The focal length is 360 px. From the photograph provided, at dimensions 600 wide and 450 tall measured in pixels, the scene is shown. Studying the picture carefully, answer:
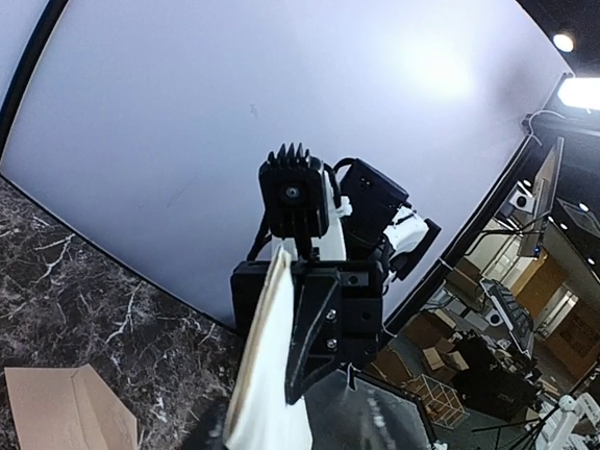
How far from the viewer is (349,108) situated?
0.646 metres

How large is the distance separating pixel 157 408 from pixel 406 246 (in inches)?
17.06

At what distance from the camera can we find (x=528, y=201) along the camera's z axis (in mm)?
665

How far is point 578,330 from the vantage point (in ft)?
12.880

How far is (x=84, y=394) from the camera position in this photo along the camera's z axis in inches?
14.70

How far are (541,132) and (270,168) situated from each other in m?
0.701

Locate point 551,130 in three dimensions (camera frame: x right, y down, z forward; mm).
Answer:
(496, -183, 568)

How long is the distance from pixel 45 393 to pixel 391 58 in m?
0.772

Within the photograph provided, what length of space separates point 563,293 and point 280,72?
5.630m

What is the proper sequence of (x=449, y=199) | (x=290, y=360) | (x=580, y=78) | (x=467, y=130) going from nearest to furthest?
(x=290, y=360)
(x=580, y=78)
(x=467, y=130)
(x=449, y=199)

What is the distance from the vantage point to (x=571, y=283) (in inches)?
170.35

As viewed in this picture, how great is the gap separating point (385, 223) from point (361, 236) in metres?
0.023

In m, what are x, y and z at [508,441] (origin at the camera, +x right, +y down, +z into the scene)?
(2.033, 2.089, 2.620)

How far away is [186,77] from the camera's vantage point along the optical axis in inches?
24.32

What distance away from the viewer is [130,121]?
2.094 ft

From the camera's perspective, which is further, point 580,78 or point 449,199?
point 449,199

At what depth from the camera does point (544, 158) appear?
66.3 centimetres

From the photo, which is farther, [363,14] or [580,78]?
[363,14]

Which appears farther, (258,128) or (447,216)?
(447,216)

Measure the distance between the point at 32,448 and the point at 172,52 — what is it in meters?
0.673

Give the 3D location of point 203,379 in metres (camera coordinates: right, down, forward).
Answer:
(-0.159, 0.258, 0.544)

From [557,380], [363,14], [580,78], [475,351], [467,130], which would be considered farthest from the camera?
[557,380]

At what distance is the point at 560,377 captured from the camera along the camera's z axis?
373.9cm
